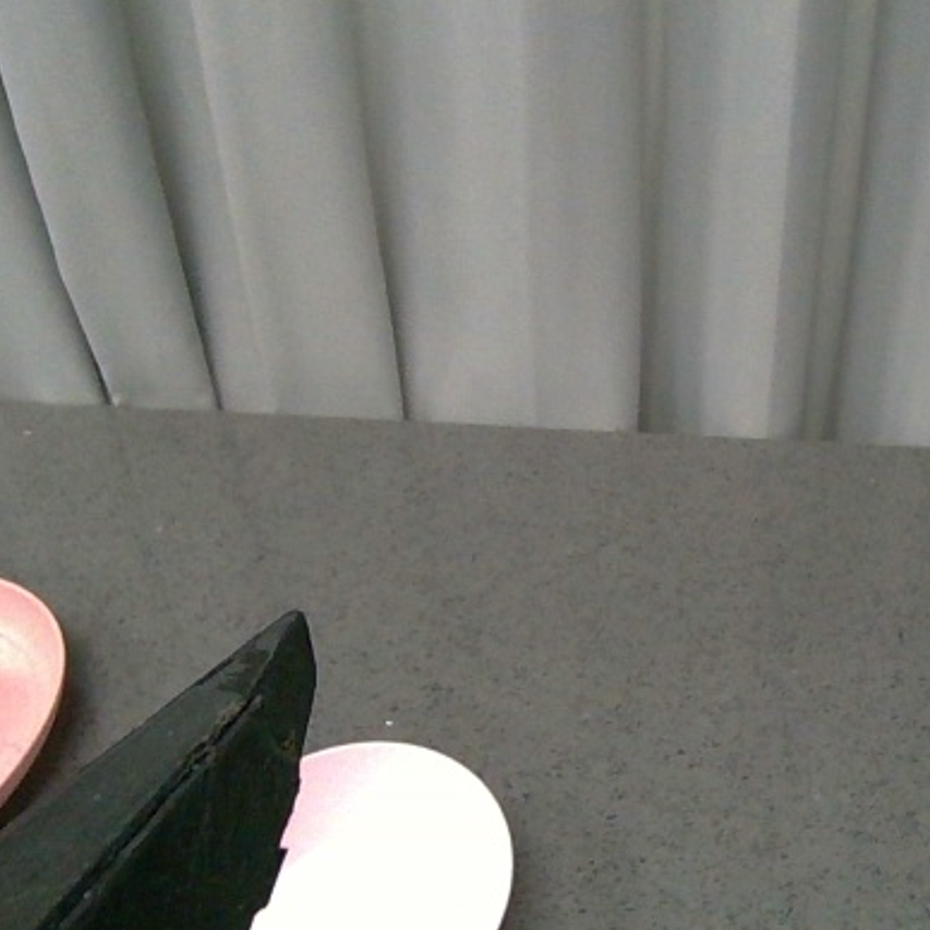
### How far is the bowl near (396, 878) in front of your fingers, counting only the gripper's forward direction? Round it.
~6 inches

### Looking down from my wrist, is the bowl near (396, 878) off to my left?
yep

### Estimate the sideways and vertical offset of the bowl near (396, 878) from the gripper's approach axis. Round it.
4 inches to the left and 11 inches down

